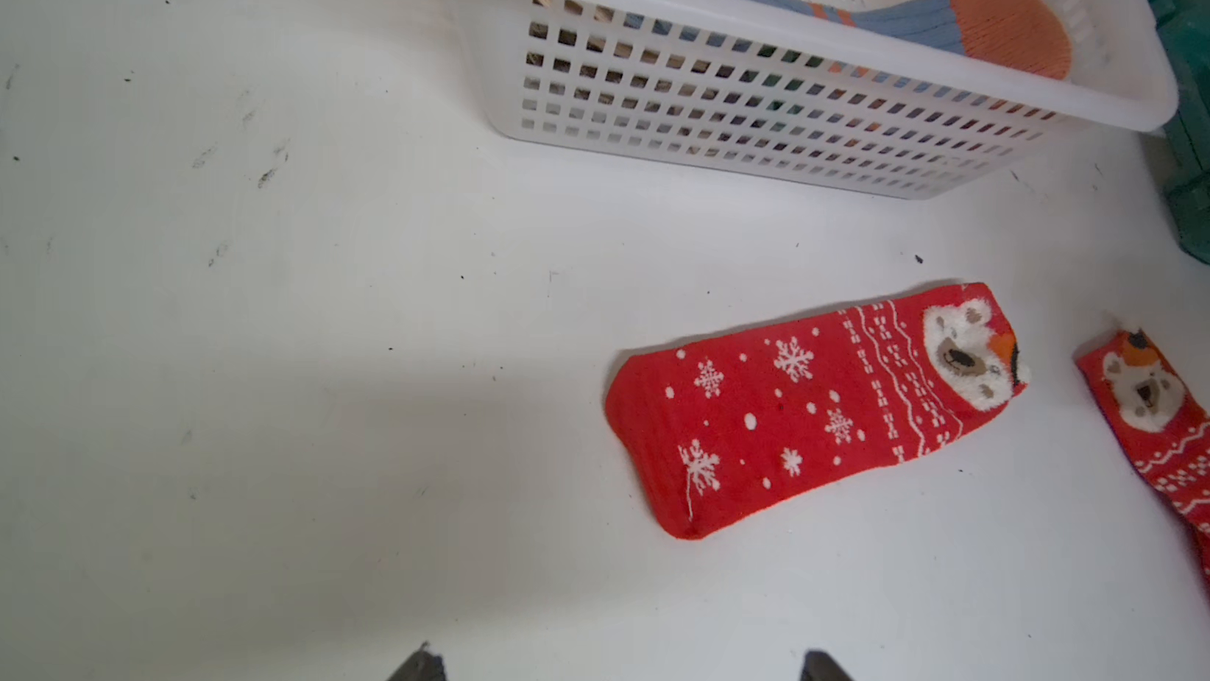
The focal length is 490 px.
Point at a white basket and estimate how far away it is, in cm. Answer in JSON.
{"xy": [626, 62], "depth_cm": 18.8}
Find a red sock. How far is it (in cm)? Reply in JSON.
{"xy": [764, 412], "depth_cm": 23.6}
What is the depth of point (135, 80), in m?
0.209
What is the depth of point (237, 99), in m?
0.218
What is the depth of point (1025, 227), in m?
0.336
